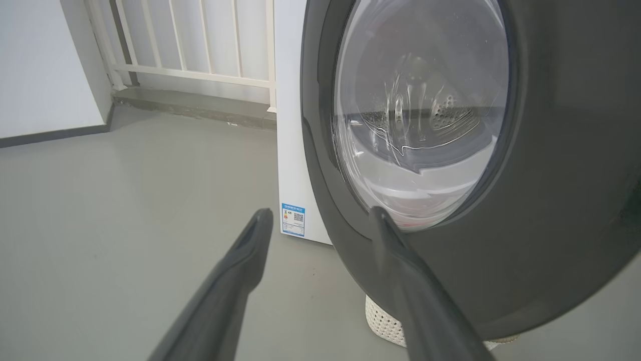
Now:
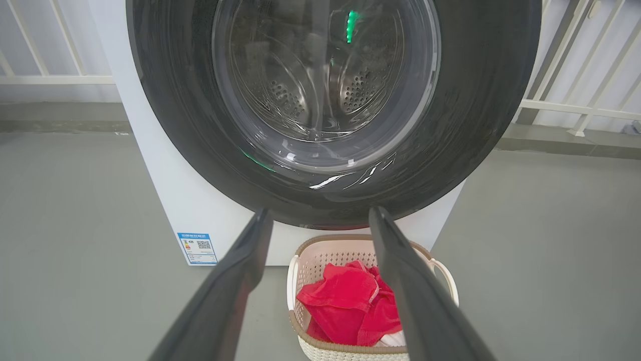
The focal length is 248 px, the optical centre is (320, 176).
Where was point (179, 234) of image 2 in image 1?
[283, 205]
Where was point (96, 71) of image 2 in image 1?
[221, 72]
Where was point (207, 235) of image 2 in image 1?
[303, 210]
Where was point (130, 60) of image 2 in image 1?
[291, 67]
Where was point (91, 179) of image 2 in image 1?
[208, 155]
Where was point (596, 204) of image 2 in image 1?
out of view
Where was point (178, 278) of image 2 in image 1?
[272, 241]
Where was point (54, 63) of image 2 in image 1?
[192, 62]
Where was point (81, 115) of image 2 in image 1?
[204, 105]
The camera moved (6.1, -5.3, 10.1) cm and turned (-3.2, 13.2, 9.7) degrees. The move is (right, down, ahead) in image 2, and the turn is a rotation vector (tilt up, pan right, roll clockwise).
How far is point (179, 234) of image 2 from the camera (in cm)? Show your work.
Same point in image 1: (283, 205)
Lens distortion: small
Without the rotation = (283, 205) rotated by (3.2, -13.2, -9.7) degrees = (227, 204)
Parallax in x = 227 − 179 = 48 px
Pixels from centre = 227 − 320 = -93 px
Depth = (focal length × move right − pixels from centre × move ahead) / parallax = (248 × 6.1 − (-93) × 10.1) / 48 = (1512.8 − (-939.3)) / 48 = 2452.1 / 48 = 51.1 cm
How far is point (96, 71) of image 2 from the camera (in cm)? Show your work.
Same point in image 1: (221, 72)
Lens distortion: too large to triangulate
Depth ≈ 102.0 cm
